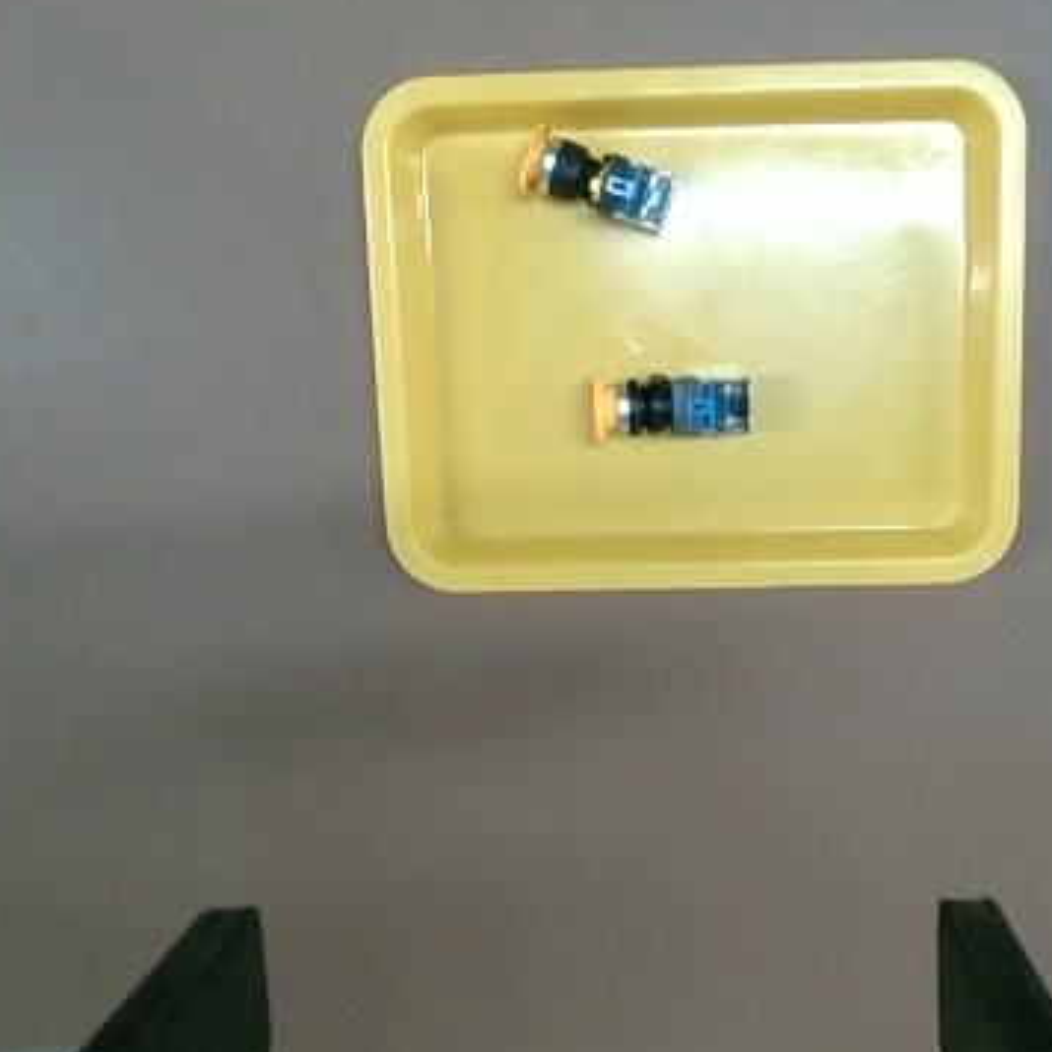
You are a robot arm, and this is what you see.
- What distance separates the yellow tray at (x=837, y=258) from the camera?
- Estimated at 60 cm.
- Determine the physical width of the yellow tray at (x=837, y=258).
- Best guess: 33 cm.
